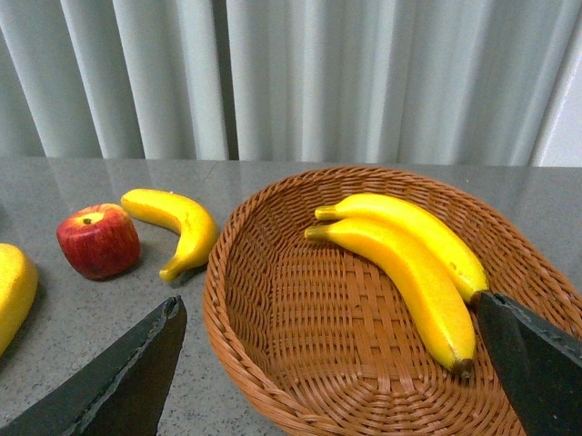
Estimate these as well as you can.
How far in the gripper's pointing direction does the apple lie beyond the fingertips in mm? A rough figure will do. About 202 mm.
What's the remaining forward stroke to the yellow banana at (466, 270) in mm? A rough figure will do. About 162 mm.
so is the apple left of the tool tip or what Yes.
Quick check: fingertips to the wicker basket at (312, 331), along the approach axis, how far in mm? A rough figure will do. About 126 mm.
Where does the yellow banana at (466, 270) sit, left or right, with respect to the gripper? Right.
